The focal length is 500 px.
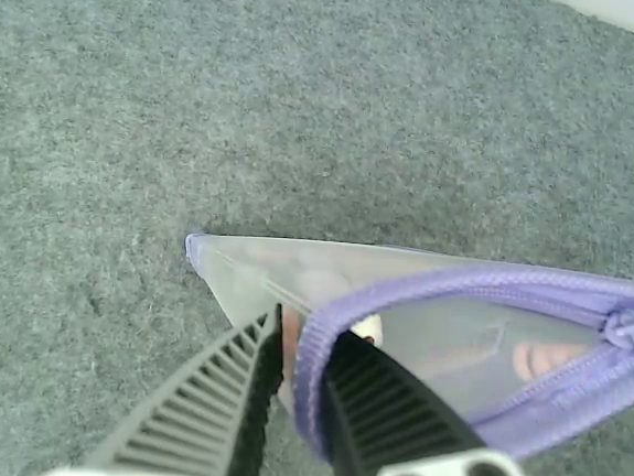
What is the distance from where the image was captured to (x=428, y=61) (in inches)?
15.74

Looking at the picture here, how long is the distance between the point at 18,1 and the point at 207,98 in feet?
0.408

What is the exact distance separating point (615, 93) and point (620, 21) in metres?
0.084

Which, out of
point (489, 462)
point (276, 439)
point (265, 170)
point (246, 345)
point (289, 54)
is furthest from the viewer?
point (289, 54)

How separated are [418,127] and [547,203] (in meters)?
0.125

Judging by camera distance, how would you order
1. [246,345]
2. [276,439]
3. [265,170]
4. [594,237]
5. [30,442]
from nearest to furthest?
[246,345]
[30,442]
[276,439]
[265,170]
[594,237]

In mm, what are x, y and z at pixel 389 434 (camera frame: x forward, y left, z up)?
(89, -13, -35)

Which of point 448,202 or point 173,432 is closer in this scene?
point 173,432

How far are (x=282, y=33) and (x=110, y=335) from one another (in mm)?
236

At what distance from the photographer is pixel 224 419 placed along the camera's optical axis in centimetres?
9.1

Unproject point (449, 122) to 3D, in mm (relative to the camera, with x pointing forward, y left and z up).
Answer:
(391, -104, 91)

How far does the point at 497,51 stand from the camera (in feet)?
1.403

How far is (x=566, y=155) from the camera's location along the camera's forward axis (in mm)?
422

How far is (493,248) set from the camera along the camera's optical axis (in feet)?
1.228

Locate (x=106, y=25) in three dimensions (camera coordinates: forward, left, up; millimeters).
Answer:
(321, 134, 135)

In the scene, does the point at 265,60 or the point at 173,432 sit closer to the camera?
the point at 173,432

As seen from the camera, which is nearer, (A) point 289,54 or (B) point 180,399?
(B) point 180,399

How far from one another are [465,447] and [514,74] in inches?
16.26

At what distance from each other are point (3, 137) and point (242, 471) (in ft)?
0.902

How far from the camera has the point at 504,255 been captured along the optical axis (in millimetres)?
376

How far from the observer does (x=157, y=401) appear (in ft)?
0.313

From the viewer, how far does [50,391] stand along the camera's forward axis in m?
0.261

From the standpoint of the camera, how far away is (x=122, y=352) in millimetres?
276
